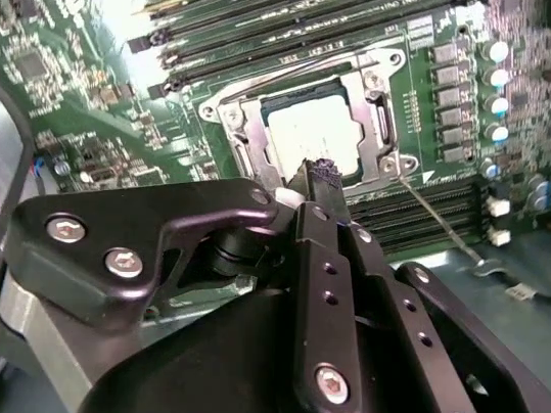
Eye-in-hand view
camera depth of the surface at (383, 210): 22.8cm
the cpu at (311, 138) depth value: 20.2cm
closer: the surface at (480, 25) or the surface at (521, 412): the surface at (521, 412)
